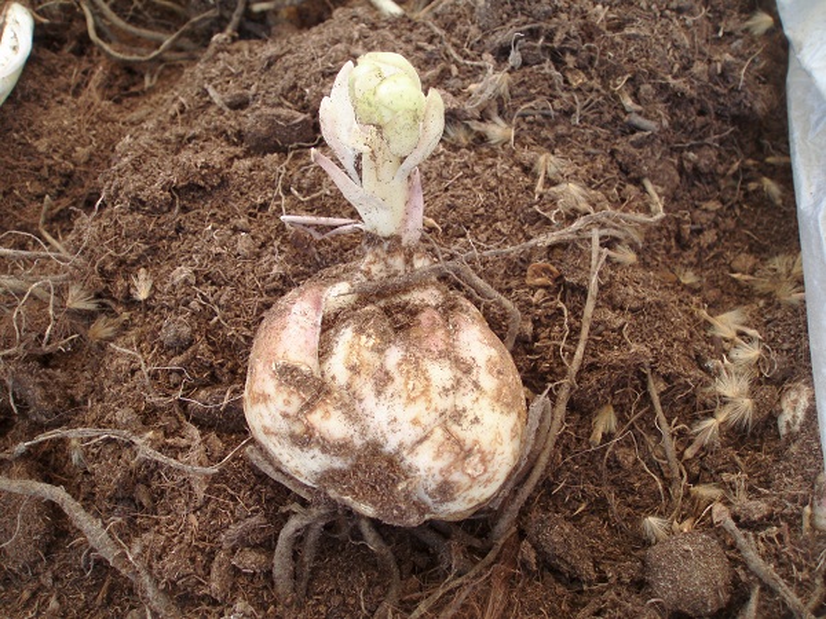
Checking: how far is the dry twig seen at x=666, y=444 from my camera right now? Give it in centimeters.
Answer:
That's 33.5 cm.
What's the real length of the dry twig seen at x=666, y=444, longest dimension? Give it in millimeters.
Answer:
I make the dry twig seen at x=666, y=444 about 42 mm.
